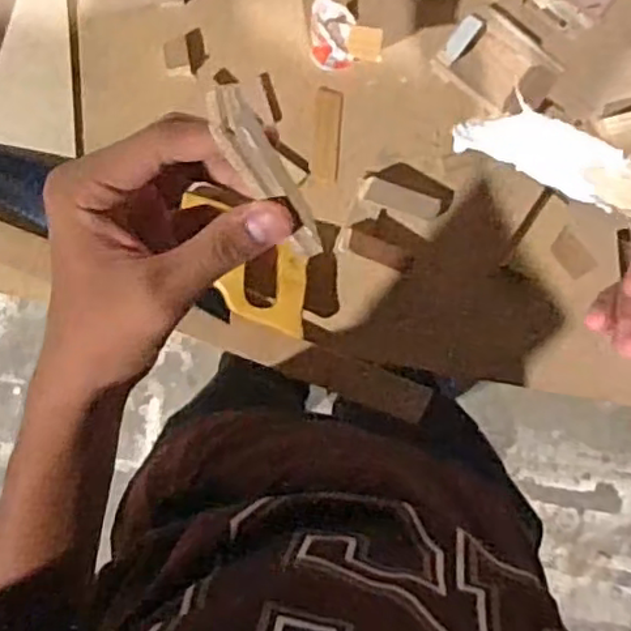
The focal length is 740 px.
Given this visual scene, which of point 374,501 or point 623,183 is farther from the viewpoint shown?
point 374,501

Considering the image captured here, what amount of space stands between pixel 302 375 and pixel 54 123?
1.141 ft

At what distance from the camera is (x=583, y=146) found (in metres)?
0.268

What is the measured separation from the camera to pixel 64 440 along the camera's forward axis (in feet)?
1.071

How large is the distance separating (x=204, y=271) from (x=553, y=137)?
0.134 m

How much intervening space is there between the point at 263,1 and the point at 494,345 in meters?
0.403

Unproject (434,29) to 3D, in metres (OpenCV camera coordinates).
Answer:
(0.113, -0.274, 0.707)

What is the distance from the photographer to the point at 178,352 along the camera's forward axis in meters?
1.480

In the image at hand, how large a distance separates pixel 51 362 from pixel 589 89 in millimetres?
611

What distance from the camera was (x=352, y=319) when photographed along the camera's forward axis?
731 mm

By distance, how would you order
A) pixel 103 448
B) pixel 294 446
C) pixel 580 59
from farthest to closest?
pixel 580 59
pixel 294 446
pixel 103 448

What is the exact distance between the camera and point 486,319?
0.749 metres

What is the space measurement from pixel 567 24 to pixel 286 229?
54.0cm

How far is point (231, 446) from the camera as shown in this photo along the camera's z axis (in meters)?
0.562

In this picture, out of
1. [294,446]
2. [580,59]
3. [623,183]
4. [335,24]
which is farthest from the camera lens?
[580,59]

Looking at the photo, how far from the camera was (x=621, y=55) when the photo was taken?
725 mm

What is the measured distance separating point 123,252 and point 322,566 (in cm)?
21.6

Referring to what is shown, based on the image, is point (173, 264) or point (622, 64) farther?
point (622, 64)

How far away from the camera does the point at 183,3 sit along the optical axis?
0.688m

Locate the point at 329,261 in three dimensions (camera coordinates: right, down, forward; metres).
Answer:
(0.012, -0.053, 0.723)

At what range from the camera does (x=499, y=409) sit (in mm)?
1519

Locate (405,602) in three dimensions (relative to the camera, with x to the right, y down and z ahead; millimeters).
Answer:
(43, 144, 405)

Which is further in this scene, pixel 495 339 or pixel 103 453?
pixel 495 339
